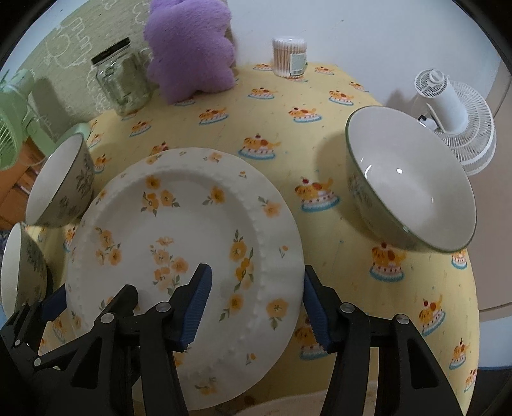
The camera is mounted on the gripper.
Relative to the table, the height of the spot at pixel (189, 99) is 0 cm.
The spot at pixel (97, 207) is 3 cm above the table.
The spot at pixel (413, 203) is 2 cm above the table.
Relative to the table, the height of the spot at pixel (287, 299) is 3 cm.
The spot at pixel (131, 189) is 3 cm above the table.
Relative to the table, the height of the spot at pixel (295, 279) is 3 cm.
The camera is 14 cm above the table.
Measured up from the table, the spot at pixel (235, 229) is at 2 cm.
